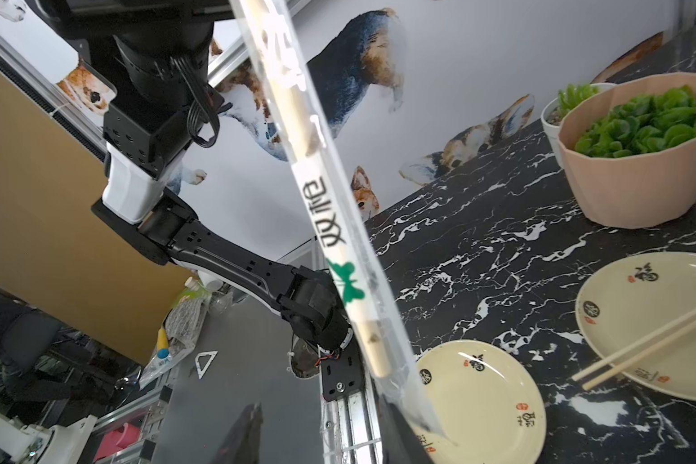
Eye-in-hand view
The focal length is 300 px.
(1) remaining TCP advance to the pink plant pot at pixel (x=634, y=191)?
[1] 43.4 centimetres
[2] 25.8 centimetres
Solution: 2
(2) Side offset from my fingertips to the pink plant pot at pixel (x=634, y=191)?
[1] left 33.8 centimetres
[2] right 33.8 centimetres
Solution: 2
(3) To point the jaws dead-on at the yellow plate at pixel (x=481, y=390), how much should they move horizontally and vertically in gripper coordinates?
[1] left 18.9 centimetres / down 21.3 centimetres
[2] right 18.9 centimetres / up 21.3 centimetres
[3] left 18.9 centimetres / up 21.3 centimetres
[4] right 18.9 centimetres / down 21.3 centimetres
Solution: 4
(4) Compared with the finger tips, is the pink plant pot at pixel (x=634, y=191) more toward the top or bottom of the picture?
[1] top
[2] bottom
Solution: 1
